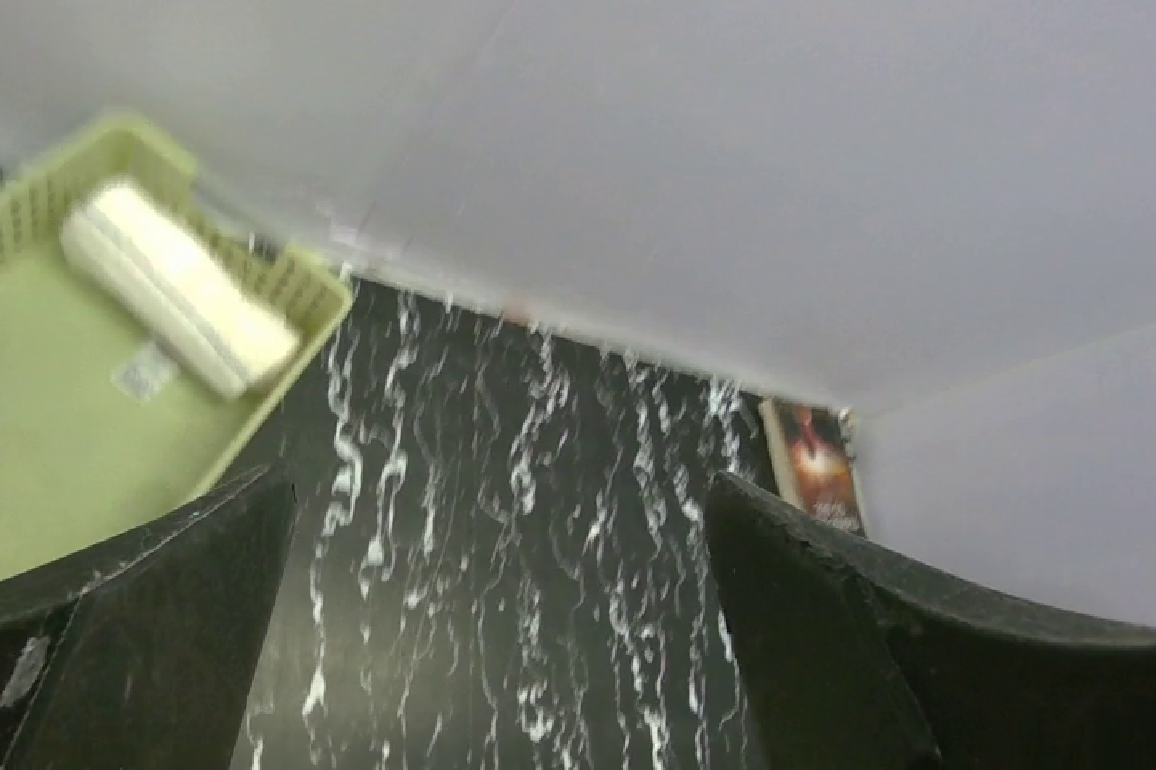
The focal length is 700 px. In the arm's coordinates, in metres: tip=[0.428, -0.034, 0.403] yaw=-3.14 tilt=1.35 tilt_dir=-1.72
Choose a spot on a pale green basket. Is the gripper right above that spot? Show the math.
Pale green basket: at (8, 461)
Spot straight below the gripper: (166, 632)
Error right in the image ≈ -0.114 m
Error up in the image ≈ 0.098 m
Image right, in the arm's axes = (cos(yaw), sin(yaw)) = (cos(-3.14), sin(-3.14)) = (-1.000, -0.002)
Image up, in the arm's axes = (-sin(yaw), cos(yaw)) = (0.002, -1.000)
Move = error right * image right + error up * image up = -0.114 * (-1.000, -0.002) + 0.098 * (0.002, -1.000) = (0.114, -0.098) m
Target = tip + move = (0.428, -0.034) + (0.114, -0.098) = (0.542, -0.132) m
Length of the move = sqrt(0.114^2 + (-0.098)^2) = 0.150 m
Lined up (within 0.02 m)? 0.150 >= 0.02, so no
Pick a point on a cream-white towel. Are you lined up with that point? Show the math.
Cream-white towel: at (132, 247)
Spot straight below the gripper: (166, 632)
Error right in the image ≈ -0.079 m
Error up in the image ≈ 0.237 m
Image right, in the arm's axes = (cos(yaw), sin(yaw)) = (cos(-3.14), sin(-3.14)) = (-1.000, -0.002)
Image up, in the arm's axes = (-sin(yaw), cos(yaw)) = (0.002, -1.000)
Move = error right * image right + error up * image up = -0.079 * (-1.000, -0.002) + 0.237 * (0.002, -1.000) = (0.079, -0.237) m
Target = tip + move = (0.428, -0.034) + (0.079, -0.237) = (0.507, -0.271) m
Length of the move = sqrt(0.079^2 + (-0.237)^2) = 0.250 m
Lined up (within 0.02 m)? 0.250 >= 0.02, so no
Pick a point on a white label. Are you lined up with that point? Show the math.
White label: at (145, 372)
Spot straight below the gripper: (166, 632)
Error right in the image ≈ -0.049 m
Error up in the image ≈ 0.177 m
Image right, in the arm's axes = (cos(yaw), sin(yaw)) = (cos(-3.14), sin(-3.14)) = (-1.000, -0.002)
Image up, in the arm's axes = (-sin(yaw), cos(yaw)) = (0.002, -1.000)
Move = error right * image right + error up * image up = -0.049 * (-1.000, -0.002) + 0.177 * (0.002, -1.000) = (0.049, -0.177) m
Target = tip + move = (0.428, -0.034) + (0.049, -0.177) = (0.477, -0.211) m
Length of the move = sqrt(0.049^2 + (-0.177)^2) = 0.184 m
Lined up (within 0.02 m)? 0.184 >= 0.02, so no
